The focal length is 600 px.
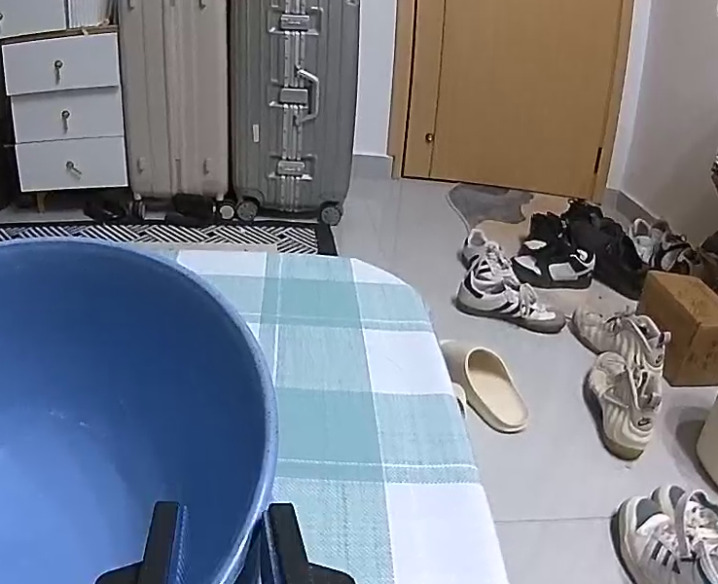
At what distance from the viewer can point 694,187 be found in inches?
83.89

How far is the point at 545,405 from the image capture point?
1244 millimetres

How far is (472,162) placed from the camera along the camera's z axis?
2.515 m

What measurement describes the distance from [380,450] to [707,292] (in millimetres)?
1489

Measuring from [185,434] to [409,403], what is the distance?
24.6 centimetres

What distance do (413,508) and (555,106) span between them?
8.053 ft

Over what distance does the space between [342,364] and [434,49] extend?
2125 millimetres

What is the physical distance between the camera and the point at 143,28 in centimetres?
158.8

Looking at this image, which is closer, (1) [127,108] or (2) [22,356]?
(2) [22,356]

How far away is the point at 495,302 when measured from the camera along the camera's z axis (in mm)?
1523

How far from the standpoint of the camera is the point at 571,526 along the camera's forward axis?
37.43 inches

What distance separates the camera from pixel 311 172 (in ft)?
6.139

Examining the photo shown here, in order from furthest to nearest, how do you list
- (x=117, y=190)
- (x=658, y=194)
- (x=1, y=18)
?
1. (x=658, y=194)
2. (x=117, y=190)
3. (x=1, y=18)

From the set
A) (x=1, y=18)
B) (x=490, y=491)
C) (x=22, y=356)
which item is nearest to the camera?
(x=22, y=356)

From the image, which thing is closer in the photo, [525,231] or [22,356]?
[22,356]

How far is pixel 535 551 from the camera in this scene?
896mm

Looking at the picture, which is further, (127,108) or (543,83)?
(543,83)

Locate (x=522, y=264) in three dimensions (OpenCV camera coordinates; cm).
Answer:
(49.3, -9.1, 174.1)

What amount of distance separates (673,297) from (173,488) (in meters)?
1.521

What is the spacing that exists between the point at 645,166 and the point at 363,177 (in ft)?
4.236

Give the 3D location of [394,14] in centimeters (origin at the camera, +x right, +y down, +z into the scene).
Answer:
(18.8, -109.0, 217.6)

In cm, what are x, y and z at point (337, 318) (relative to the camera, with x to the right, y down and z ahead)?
(-1.8, 2.2, 48.8)

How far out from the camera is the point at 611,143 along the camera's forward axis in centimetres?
252.5
